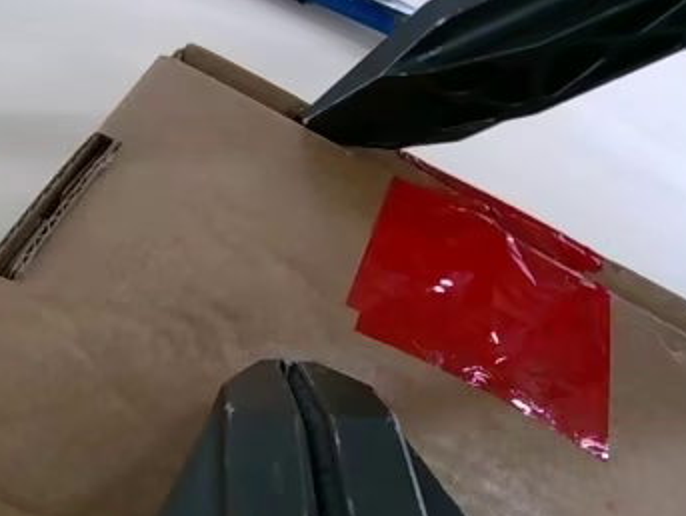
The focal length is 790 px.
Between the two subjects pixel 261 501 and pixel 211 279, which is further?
pixel 211 279

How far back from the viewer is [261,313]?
112 mm

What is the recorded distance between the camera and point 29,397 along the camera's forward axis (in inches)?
3.49

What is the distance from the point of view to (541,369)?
12.8 centimetres

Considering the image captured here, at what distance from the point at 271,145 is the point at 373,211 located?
2.1 cm

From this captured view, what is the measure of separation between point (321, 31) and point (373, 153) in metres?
0.152

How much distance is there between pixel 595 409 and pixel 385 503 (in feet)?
0.230

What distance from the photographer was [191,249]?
11.5 cm

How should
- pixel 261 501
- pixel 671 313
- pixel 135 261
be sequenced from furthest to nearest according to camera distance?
pixel 671 313 > pixel 135 261 > pixel 261 501

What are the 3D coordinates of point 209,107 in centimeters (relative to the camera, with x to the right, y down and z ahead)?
(-2.3, -2.6, 13.7)

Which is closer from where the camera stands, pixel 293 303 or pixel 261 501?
pixel 261 501

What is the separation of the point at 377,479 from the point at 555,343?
0.072 meters

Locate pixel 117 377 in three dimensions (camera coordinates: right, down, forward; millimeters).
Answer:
(-28, 15, 95)

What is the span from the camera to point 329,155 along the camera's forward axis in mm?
141

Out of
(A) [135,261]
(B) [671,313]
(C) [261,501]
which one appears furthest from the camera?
(B) [671,313]

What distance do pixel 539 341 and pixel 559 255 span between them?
0.021 m

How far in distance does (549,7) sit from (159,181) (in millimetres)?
70

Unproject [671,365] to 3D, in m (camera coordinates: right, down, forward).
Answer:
(0.055, 0.018, 0.141)

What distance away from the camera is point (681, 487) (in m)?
0.123

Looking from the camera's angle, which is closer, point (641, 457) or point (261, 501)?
point (261, 501)

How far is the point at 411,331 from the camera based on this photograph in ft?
0.401

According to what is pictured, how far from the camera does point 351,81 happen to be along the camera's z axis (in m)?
0.149

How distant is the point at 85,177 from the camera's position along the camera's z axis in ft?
0.385
